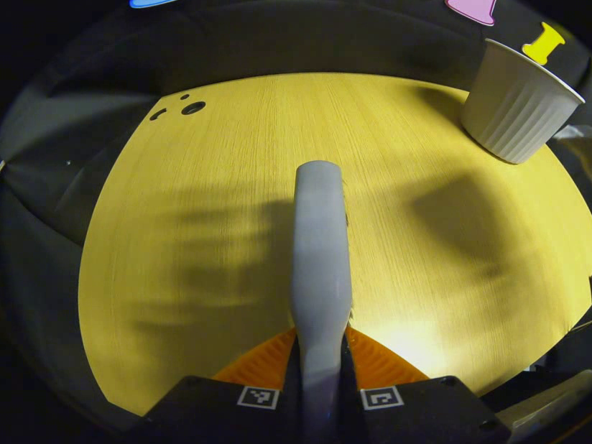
the point at (179, 280) camera depth = 22.0 centimeters
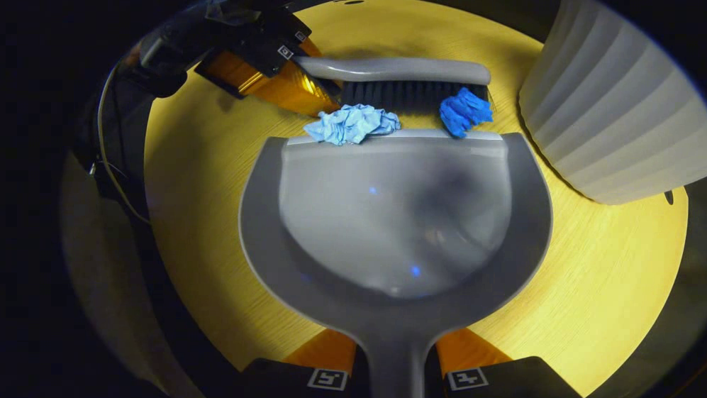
the point at (384, 140) camera depth = 16.9 centimeters
